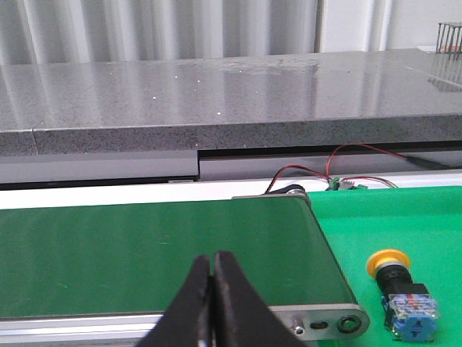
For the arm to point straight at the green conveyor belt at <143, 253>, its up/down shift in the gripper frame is 10 centimeters down.
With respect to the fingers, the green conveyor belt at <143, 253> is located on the left.
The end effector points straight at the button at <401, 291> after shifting 15 centimeters right and 13 centimeters down.
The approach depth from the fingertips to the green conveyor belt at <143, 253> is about 18 centimeters.
